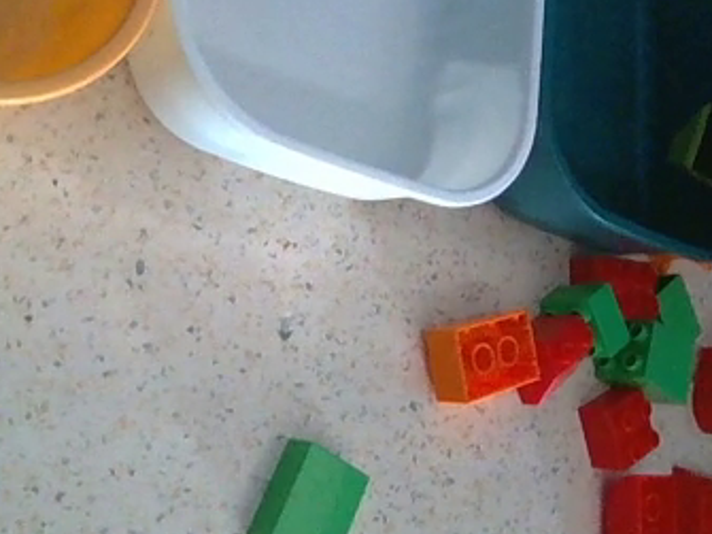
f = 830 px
> If this photo were flipped top to bottom, which half would the part of the dark teal tray seen at 649,41 appear in, right or left?
Right
> Which direction, left or right from the camera's perspective, does the orange brick seen at 483,360 travel if someone pushes it directly toward the green brick seen at 302,520?
Left
> In this photo, which edge of the orange brick seen at 483,360 faces toward the green brick seen at 302,520: right or left?
Left
